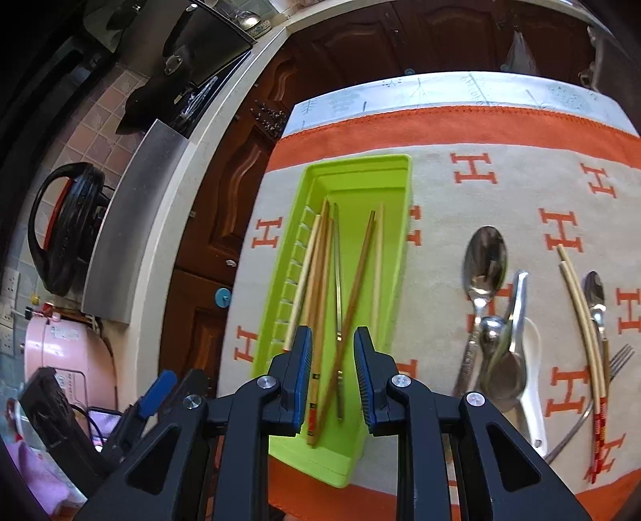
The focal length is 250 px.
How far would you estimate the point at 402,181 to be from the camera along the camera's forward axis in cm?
23.5

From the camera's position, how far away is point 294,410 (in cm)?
6.9

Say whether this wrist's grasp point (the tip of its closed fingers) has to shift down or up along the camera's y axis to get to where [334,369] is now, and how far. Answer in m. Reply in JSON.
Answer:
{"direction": "down", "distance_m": 0.052}

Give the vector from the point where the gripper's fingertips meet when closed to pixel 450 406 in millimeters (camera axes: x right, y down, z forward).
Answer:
(39, 8, -61)

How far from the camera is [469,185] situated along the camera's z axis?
0.211 m

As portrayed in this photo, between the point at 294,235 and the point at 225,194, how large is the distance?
0.272 meters

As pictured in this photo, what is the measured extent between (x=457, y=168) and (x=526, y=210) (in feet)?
0.282

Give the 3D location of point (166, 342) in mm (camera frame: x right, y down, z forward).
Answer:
(-264, 105, 317)

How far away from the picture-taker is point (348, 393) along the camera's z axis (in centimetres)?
21.1

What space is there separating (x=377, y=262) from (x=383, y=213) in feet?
0.175

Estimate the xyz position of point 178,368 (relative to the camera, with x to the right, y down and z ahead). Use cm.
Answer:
(-25.7, 15.6, 33.4)

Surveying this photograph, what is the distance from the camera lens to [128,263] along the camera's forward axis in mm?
286

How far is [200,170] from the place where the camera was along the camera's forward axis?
0.344 metres

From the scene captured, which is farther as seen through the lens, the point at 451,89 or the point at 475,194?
the point at 451,89

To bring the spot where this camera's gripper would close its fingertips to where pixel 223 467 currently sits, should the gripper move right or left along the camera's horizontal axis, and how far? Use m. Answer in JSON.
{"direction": "left", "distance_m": 0.027}

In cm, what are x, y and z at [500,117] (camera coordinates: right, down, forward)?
(21.4, -20.1, 20.7)

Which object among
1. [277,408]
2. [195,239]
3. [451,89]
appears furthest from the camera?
[195,239]

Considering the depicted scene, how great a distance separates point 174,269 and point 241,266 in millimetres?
126

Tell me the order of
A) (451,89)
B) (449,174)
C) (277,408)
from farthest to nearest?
(451,89) → (449,174) → (277,408)

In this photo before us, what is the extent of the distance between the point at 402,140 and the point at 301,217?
0.159 m

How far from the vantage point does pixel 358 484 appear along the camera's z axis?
178 mm

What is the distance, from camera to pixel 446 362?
183mm

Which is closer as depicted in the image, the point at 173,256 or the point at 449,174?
the point at 449,174

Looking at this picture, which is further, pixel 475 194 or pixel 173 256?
pixel 173 256

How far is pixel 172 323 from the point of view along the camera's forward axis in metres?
0.331

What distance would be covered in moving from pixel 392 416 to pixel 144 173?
0.456 metres

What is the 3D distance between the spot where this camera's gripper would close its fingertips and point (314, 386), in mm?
122
